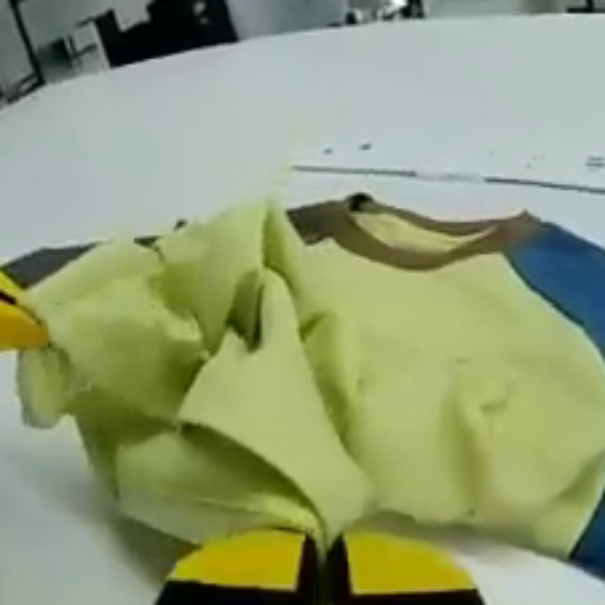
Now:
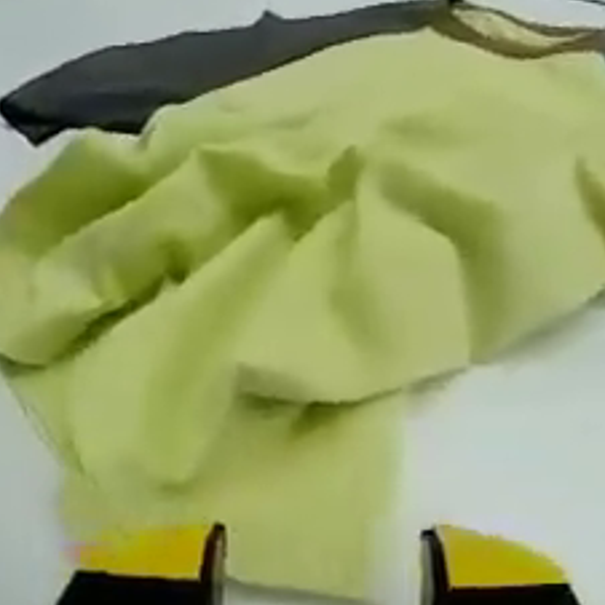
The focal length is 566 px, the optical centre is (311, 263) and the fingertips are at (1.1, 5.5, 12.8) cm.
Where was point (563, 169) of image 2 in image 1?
[452, 397]
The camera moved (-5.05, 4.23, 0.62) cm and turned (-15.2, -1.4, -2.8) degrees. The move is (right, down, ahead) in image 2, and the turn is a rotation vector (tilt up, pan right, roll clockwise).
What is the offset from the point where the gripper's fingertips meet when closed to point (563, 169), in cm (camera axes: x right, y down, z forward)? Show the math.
In image 1: (452, 397)
Lens distortion: too large to triangulate
Depth ≈ 20.0 cm
Right of the camera ≈ 9.7 cm
Down from the camera ≈ -3.6 cm
From the fingertips = (right, down, depth) - fingertips = (9.7, -3.6, 20.0) - (1.1, 5.5, 12.8) = (8.6, -9.1, 7.2) cm
Would closing now pinch that exact spot? no
